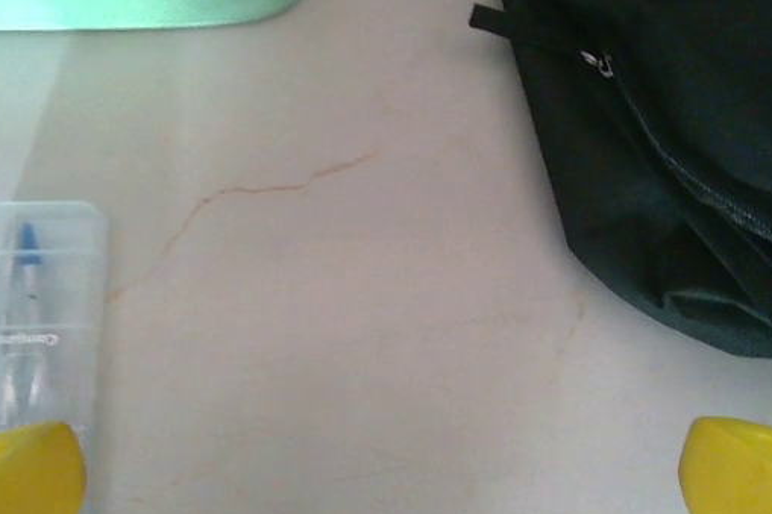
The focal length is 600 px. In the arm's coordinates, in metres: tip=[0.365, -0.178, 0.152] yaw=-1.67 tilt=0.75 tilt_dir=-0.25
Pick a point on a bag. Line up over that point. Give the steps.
Bag: at (678, 17)
Where the gripper would land: (331, 425)
Gap right in the image: about 0.129 m
Gap up in the image: about 0.148 m
Image right, in the arm's axes = (cos(yaw), sin(yaw)) = (cos(-1.67), sin(-1.67)) = (-0.099, -0.995)
Image up, in the arm's axes = (-sin(yaw), cos(yaw)) = (0.995, -0.099)
Move = gap right * image right + gap up * image up = 0.129 * (-0.099, -0.995) + 0.148 * (0.995, -0.099) = (0.134, -0.143) m
Goal = tip + move = (0.365, -0.178) + (0.134, -0.143) = (0.499, -0.321) m
Length of the move = sqrt(0.134^2 + (-0.143)^2) = 0.196 m
Lined up already (within 0.02 m)? 0.196 >= 0.02, so no
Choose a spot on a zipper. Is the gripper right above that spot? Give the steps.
Zipper: at (762, 223)
Where the gripper would land: (331, 425)
Gap right in the image: about 0.129 m
Gap up in the image: about 0.059 m
Image right, in the arm's axes = (cos(yaw), sin(yaw)) = (cos(-1.67), sin(-1.67)) = (-0.099, -0.995)
Image up, in the arm's axes = (-sin(yaw), cos(yaw)) = (0.995, -0.099)
Move = gap right * image right + gap up * image up = 0.129 * (-0.099, -0.995) + 0.059 * (0.995, -0.099) = (0.046, -0.134) m
Goal = tip + move = (0.365, -0.178) + (0.046, -0.134) = (0.411, -0.312) m
Length of the move = sqrt(0.046^2 + (-0.134)^2) = 0.142 m
Lined up (within 0.02 m)? 0.142 >= 0.02, so no
